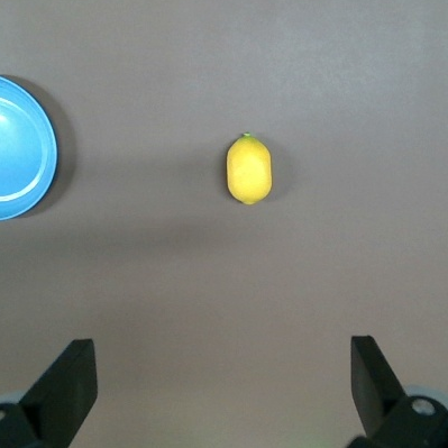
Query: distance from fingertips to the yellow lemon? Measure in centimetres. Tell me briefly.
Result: approx 38.6 cm
